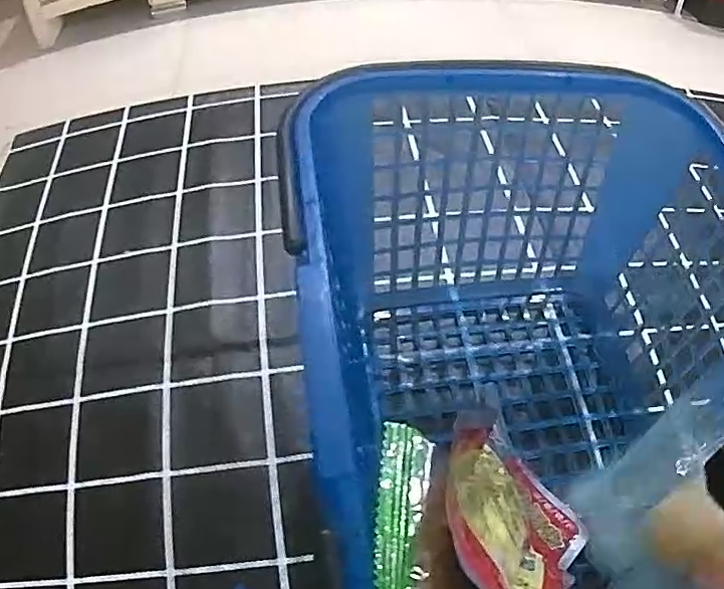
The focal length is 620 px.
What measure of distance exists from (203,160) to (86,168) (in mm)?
88

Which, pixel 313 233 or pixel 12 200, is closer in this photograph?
pixel 313 233

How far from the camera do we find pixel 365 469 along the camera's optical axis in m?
0.145

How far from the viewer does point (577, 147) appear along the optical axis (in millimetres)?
269

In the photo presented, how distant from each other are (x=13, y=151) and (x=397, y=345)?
1.144ft

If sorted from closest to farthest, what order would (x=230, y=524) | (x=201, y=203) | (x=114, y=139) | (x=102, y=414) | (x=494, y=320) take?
(x=230, y=524) < (x=102, y=414) < (x=494, y=320) < (x=201, y=203) < (x=114, y=139)

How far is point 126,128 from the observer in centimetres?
42.8

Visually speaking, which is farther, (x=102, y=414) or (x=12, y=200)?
(x=12, y=200)

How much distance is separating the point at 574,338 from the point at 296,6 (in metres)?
1.379

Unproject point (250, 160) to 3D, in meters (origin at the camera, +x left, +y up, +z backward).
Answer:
(0.073, 0.090, -0.396)

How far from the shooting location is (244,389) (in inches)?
11.61

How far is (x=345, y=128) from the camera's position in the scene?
238 mm

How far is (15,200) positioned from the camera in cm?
38.9

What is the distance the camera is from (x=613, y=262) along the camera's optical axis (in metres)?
0.299

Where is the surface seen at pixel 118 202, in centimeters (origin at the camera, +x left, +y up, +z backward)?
(15.7, 6.5, -37.9)

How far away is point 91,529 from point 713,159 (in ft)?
1.047

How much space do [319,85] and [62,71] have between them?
1403 millimetres

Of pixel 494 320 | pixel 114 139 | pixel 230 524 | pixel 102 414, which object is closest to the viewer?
pixel 230 524

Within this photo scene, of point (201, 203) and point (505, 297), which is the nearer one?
point (505, 297)

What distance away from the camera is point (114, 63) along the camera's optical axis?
51.97 inches

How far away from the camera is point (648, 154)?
0.255 metres

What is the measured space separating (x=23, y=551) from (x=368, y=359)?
0.644 feet

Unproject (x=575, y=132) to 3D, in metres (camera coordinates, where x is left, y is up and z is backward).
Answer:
(-0.094, 0.077, -0.262)
